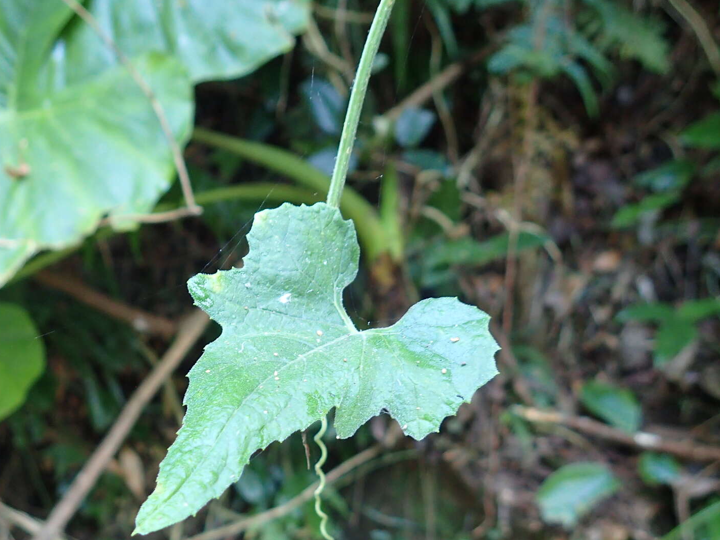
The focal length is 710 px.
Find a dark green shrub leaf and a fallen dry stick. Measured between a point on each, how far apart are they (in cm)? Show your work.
Dark green shrub leaf: pixel (308, 359), depth ≈ 23.7 cm
Fallen dry stick: pixel (642, 437), depth ≈ 81.2 cm
Difference in the image plane ≈ 41.5 cm
Depth difference = 81.2 − 23.7 = 57.5 cm
Straight-line distance = √(difference in the image plane² + depth difference²) = √(41.5² + 57.5²) = 70.9 cm
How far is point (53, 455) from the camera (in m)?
1.089
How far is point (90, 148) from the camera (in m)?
0.649
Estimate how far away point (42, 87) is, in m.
0.707
